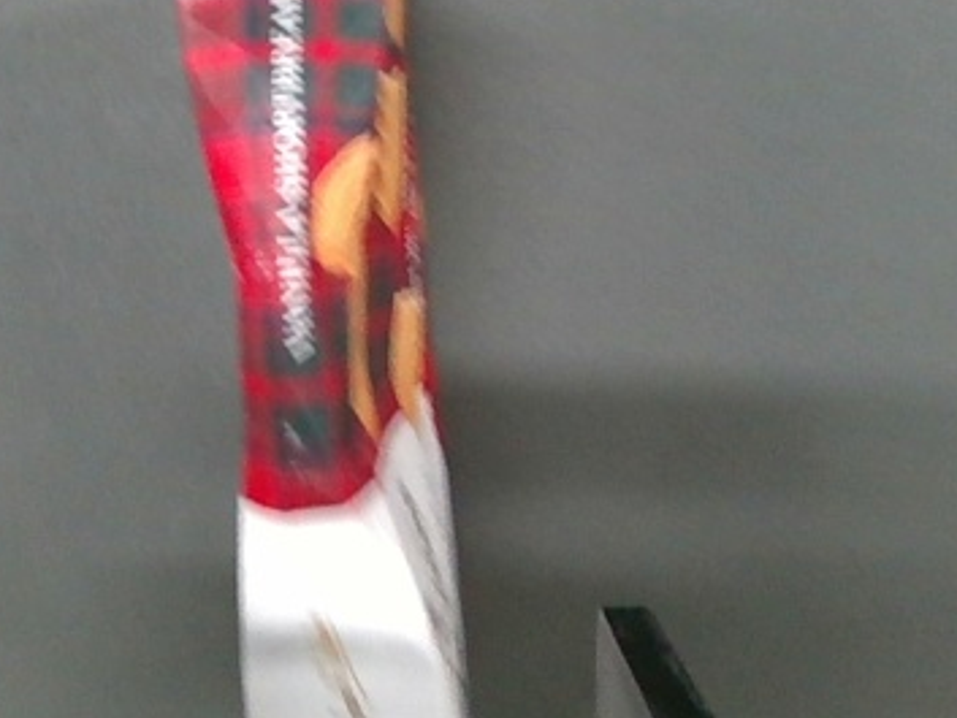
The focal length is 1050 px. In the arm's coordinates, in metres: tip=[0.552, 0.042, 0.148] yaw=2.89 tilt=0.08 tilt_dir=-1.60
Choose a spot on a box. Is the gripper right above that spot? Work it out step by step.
Box: at (313, 237)
Where the gripper would land: (300, 531)
Gap right in the image ≈ 0.004 m
Gap up in the image ≈ 0.058 m
Image right, in the arm's axes = (cos(yaw), sin(yaw)) = (cos(2.89), sin(2.89)) = (-0.969, 0.249)
Image up, in the arm's axes = (-sin(yaw), cos(yaw)) = (-0.249, -0.969)
Move = gap right × image right + gap up × image up = 0.004 × (-0.969, 0.249) + 0.058 × (-0.249, -0.969) = (-0.018, -0.055) m
New position = tip + move = (0.552, 0.042) + (-0.018, -0.055) = (0.534, -0.013) m
Length of the move = √((-0.018)² + (-0.055)²) = 0.058 m
Lined up (within 0.02 m)? 0.058 ≥ 0.02, so no
